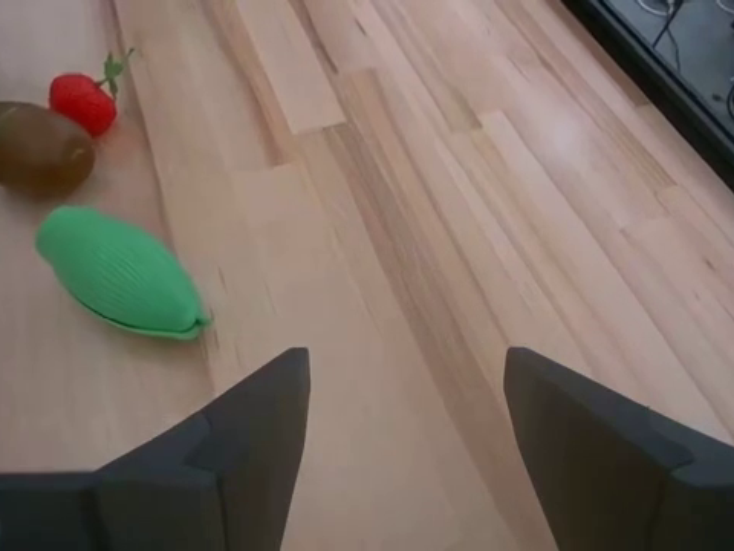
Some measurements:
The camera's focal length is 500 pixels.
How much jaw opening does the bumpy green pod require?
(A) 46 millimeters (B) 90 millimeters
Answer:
A
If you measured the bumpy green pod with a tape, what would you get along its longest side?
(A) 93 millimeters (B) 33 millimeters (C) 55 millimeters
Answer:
A
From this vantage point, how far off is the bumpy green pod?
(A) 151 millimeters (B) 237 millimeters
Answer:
B
